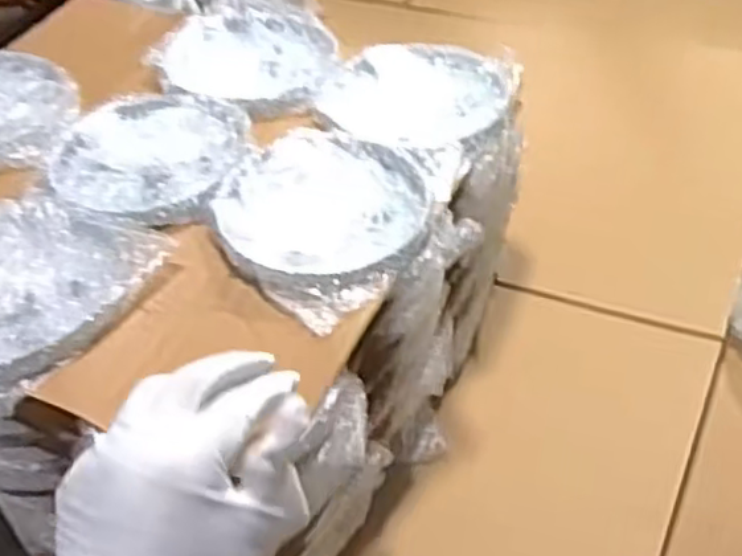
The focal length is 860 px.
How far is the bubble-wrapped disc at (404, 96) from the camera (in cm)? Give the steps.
Edge pixels: (322, 86), (516, 105)
Real span ≈ 14.8 cm
Span in pixels = √((516 − 322)² + (105 − 86)²) = 195 px
Depth = focal length × real span / span in pixels = 860 × 14.8 / 195 = 65.3 cm
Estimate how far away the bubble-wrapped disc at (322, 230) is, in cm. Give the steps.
Edge pixels: (397, 148), (267, 298)
Real span ≈ 13.0 cm
Span in pixels = √((397 − 267)² + (298 − 148)²) = 198 px
Depth = focal length × real span / span in pixels = 860 × 13.0 / 198 = 56.5 cm
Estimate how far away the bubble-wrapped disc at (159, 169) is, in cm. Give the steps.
Edge pixels: (46, 159), (242, 158)
Real span ≈ 13.9 cm
Span in pixels = √((242 − 46)² + (159 − 158)²) = 196 px
Depth = focal length × real span / span in pixels = 860 × 13.9 / 196 = 61.0 cm
